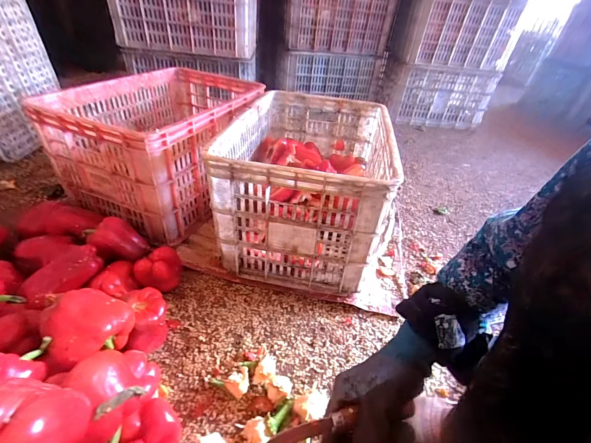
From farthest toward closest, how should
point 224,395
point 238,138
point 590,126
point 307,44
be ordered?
point 590,126 → point 307,44 → point 238,138 → point 224,395

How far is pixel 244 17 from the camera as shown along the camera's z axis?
3.472 ft

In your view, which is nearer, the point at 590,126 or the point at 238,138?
the point at 238,138

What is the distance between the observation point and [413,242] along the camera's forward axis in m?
0.840

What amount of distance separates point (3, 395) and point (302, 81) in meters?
1.549

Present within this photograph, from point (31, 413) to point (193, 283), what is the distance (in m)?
0.396

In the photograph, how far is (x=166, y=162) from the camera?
2.024 ft

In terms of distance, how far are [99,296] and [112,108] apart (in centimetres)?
62.5

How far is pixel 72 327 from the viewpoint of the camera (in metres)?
0.399

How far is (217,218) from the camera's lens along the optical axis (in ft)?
1.919

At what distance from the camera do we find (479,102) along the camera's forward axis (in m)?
1.565

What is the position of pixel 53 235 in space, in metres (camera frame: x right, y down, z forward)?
(-0.527, 0.031, 0.646)

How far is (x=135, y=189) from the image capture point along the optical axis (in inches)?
25.22

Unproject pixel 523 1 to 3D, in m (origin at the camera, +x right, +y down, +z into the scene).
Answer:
(1.081, -1.041, 1.406)

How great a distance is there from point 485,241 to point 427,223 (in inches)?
23.04

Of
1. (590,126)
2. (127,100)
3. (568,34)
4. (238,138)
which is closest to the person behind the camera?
(238,138)

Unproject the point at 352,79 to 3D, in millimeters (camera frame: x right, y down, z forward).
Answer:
(298, -737, 1546)

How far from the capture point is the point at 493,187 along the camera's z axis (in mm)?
1171

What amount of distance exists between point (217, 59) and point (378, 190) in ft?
3.355

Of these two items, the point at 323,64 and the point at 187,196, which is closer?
the point at 187,196

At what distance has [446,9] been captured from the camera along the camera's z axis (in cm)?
135.6

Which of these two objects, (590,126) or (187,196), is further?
(590,126)

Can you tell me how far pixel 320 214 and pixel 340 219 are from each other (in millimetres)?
38
